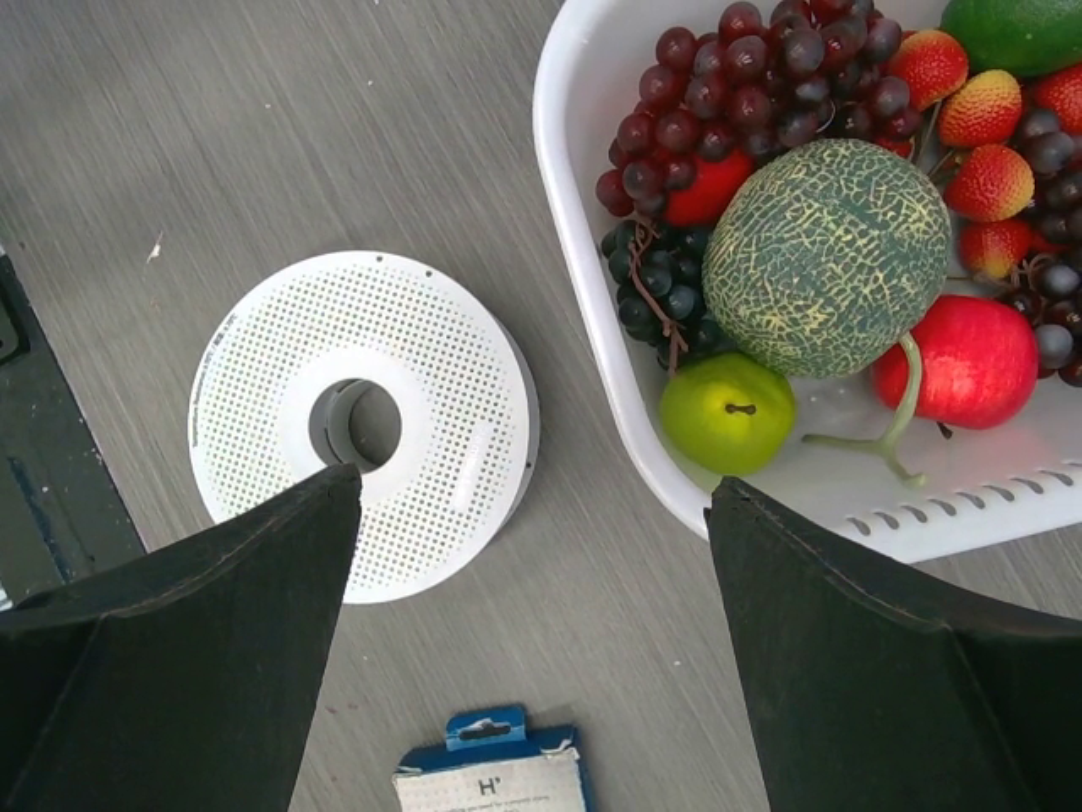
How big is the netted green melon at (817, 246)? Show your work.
Real span: about 10.4 cm
Endpoints: (750, 179), (903, 332)
Span in pixels = sqrt((903 - 750)^2 + (332 - 179)^2) = 216 px
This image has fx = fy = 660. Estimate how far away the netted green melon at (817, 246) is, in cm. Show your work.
Distance from the camera = focal length * real span / span in pixels = 660 * 10.4 / 216 = 31.8 cm
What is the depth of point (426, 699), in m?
0.434
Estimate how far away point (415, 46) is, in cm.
44.1
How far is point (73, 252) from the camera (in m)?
0.461
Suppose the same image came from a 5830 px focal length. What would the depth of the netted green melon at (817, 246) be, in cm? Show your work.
Distance from the camera = focal length * real span / span in pixels = 5830 * 10.4 / 216 = 280.7 cm
